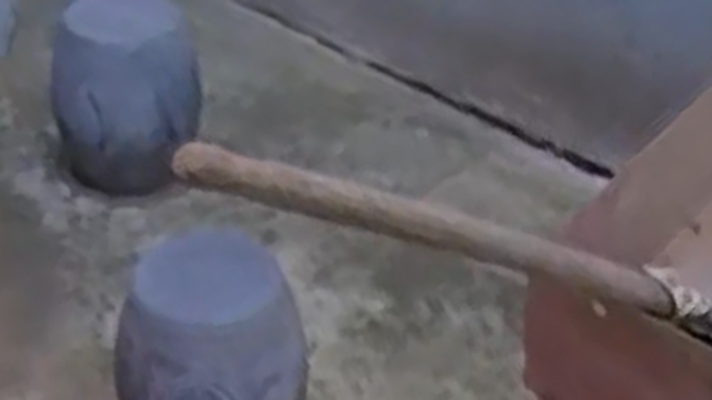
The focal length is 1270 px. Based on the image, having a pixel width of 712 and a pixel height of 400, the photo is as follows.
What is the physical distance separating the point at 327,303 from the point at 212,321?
0.535 m

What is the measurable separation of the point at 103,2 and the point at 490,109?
775 millimetres

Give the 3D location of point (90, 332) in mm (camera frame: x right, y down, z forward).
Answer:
(-448, 223, 2146)

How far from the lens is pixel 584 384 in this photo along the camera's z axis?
1.383 meters

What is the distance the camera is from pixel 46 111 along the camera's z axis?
2.509 m

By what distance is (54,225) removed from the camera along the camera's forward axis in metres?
2.343

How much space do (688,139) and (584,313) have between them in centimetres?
36.6

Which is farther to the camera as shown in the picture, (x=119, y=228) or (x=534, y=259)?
(x=119, y=228)

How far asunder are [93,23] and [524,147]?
0.859m

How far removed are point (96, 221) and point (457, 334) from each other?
2.336 ft

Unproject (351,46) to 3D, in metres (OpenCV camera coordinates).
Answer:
(-0.009, -0.344, 2.872)

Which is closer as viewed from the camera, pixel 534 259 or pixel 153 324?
pixel 534 259

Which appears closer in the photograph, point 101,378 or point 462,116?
point 101,378

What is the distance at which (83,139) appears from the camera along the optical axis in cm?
232.5

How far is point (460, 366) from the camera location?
2.075 m

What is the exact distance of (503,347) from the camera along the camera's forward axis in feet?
6.774

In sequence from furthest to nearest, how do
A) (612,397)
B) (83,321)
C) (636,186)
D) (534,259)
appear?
1. (83,321)
2. (636,186)
3. (612,397)
4. (534,259)

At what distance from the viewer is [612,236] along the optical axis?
1489mm

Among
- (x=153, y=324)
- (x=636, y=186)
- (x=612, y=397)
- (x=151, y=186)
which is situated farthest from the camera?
(x=151, y=186)

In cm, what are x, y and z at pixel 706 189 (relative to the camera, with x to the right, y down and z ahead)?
(47.5, -1.4, 172.7)

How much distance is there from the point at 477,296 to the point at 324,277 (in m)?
0.273

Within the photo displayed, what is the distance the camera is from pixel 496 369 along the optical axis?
80.46 inches

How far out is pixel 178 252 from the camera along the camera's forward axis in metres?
1.803
